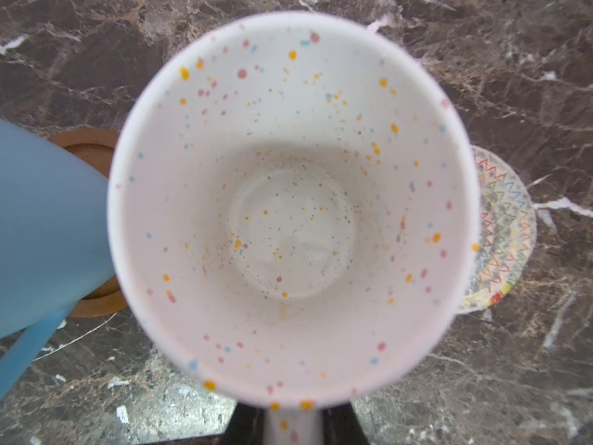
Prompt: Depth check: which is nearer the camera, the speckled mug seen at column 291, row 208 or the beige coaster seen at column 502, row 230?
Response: the speckled mug

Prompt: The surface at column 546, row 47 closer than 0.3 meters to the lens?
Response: yes

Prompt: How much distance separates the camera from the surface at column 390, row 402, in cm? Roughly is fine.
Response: 17 centimeters

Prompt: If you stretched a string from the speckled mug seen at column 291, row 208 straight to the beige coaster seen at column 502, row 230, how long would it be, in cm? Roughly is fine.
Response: 14 centimeters

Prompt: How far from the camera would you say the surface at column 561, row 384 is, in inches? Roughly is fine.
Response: 7 inches

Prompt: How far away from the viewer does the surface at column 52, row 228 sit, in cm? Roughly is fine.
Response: 8 centimeters

